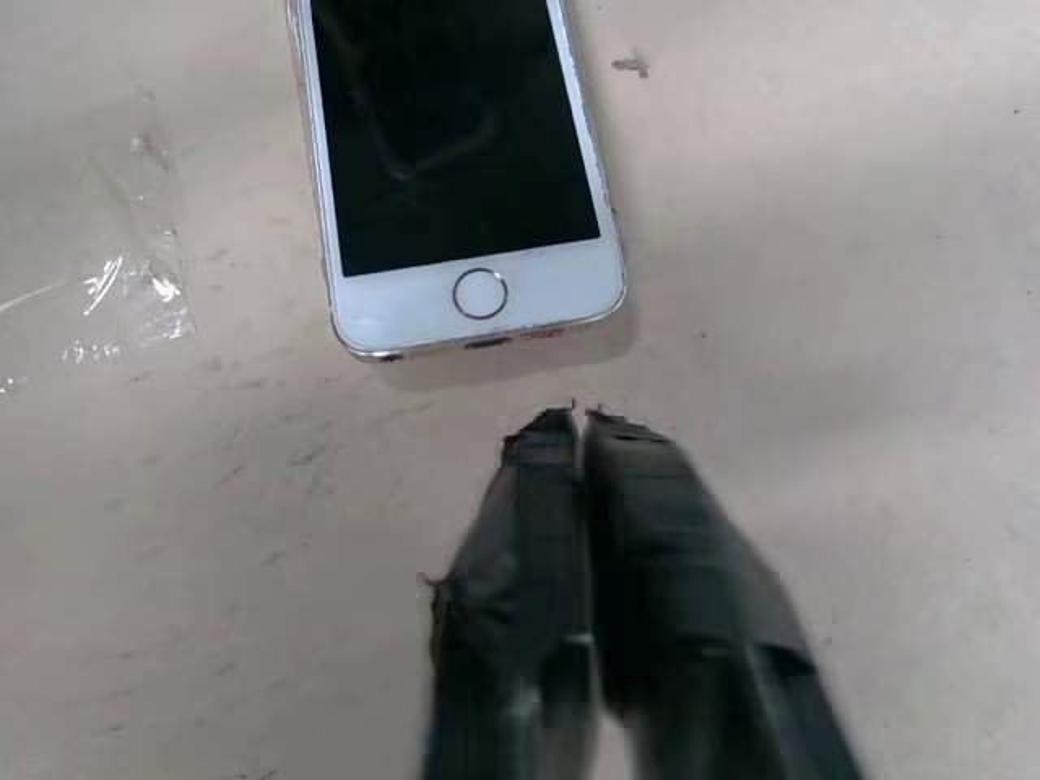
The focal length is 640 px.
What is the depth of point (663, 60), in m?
0.142
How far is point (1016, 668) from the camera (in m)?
0.121
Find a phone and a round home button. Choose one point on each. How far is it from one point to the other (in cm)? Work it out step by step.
Phone: pixel (472, 231), depth ≈ 12.2 cm
Round home button: pixel (481, 293), depth ≈ 12.1 cm
Difference in the image plane ≈ 1.2 cm
Depth difference = 12.2 - 12.1 = 0.1 cm
Total distance = √(difference in the image plane² + depth difference²) = √(1.2² + 0.1²) = 1.2 cm
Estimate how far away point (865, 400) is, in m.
0.132
